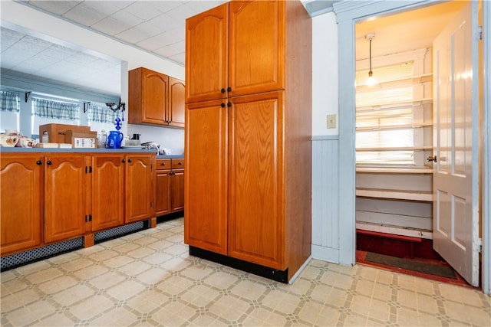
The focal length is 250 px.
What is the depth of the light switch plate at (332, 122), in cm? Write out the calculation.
Edges: (331, 114), (331, 128)
Real span ≈ 12.2 cm
Span in the image = 128 - 114 = 14 px
Distance from the camera = focal length × real span / span in the image = 250 × 12.2 / 14 = 217.9 cm
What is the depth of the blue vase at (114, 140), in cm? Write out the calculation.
Edges: (114, 130), (114, 148)
Real span ≈ 20.8 cm
Span in the image = 148 - 130 = 18 px
Distance from the camera = focal length × real span / span in the image = 250 × 20.8 / 18 = 288.9 cm
